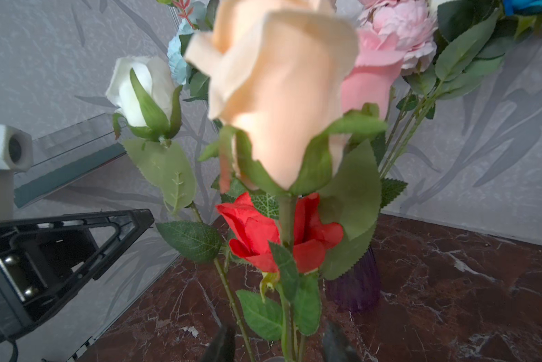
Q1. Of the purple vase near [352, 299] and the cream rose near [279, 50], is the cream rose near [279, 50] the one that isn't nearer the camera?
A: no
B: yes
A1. A

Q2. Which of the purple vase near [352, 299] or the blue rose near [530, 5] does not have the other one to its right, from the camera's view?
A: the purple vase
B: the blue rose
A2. B

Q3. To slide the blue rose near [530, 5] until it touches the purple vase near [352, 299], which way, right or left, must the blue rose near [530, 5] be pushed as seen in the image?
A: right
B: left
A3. B

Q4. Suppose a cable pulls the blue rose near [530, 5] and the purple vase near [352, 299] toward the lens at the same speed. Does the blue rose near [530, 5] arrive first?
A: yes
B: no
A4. A

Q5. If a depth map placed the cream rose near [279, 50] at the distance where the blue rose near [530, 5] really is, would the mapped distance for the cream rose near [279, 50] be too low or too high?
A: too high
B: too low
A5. A

